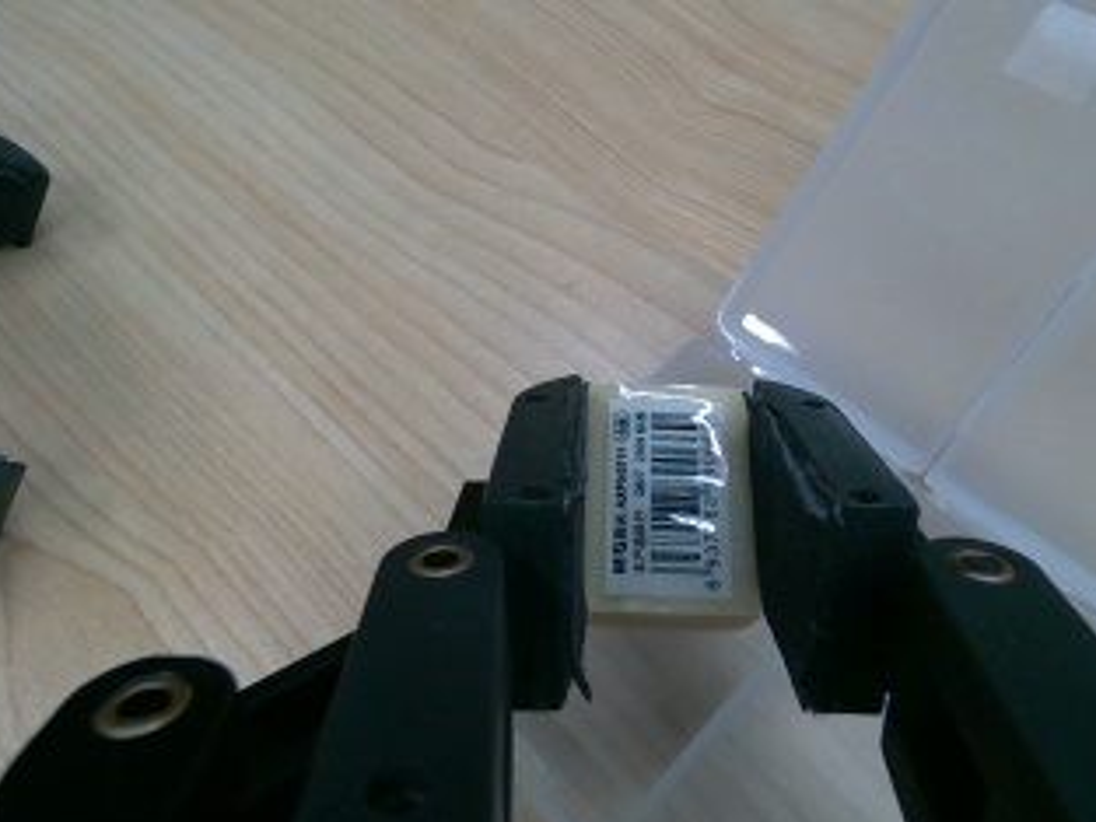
the barcode label located at 663,470 grasp width (cm)	1.4
the small pale eraser located at 670,515 depth (from camera) (cm)	9.0
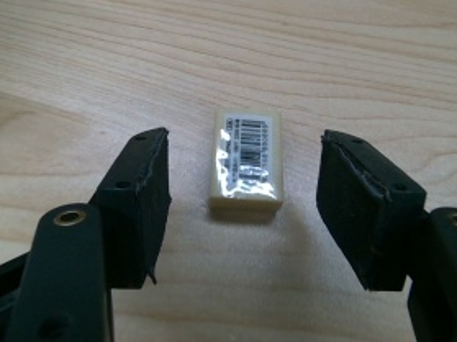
the small pale eraser located at 246,162 grasp width (cm)	2.1
the small pale eraser located at 246,162 depth (from camera) (cm)	11.1
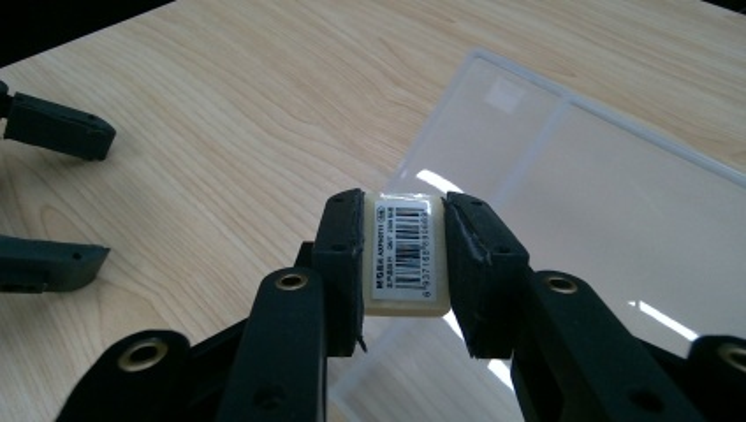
the barcode label located at 402,234 depth (from camera) (cm)	9.2
